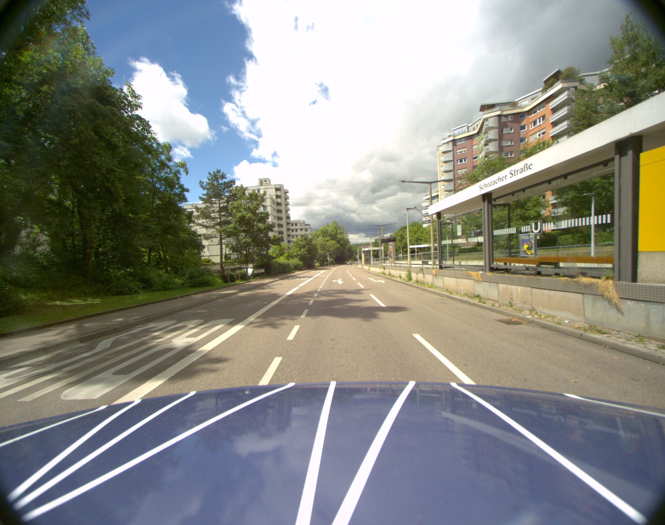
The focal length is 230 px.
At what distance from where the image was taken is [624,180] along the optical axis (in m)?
3.89

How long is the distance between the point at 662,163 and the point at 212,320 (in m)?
9.95

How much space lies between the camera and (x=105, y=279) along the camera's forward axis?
42.0 ft

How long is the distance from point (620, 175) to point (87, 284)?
789 inches

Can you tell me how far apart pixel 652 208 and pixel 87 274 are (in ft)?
66.2

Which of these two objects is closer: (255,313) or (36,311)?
(255,313)

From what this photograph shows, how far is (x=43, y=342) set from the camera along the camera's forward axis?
525 cm

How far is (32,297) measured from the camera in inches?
392

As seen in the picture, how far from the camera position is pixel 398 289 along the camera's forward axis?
13.1 metres

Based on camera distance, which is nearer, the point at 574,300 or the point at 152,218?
the point at 574,300

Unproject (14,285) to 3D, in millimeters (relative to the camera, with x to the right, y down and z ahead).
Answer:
(-13896, 875, 10172)

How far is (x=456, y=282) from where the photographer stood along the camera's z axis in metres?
9.49

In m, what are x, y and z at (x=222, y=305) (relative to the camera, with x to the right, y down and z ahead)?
(-4.72, 1.72, 9.92)

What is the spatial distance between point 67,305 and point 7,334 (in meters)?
5.98

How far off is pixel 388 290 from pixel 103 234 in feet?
51.5

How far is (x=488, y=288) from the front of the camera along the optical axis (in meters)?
7.47

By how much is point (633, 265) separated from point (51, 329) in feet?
41.2

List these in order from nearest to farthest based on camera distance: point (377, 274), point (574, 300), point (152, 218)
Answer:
point (574, 300)
point (152, 218)
point (377, 274)

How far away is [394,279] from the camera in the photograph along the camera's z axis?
725 inches

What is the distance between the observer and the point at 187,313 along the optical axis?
850 centimetres

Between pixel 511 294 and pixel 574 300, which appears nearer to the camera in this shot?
pixel 574 300

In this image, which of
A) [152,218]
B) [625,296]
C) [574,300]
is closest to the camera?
[625,296]

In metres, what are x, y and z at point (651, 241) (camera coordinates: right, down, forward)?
(4.88, -0.36, 3.59)
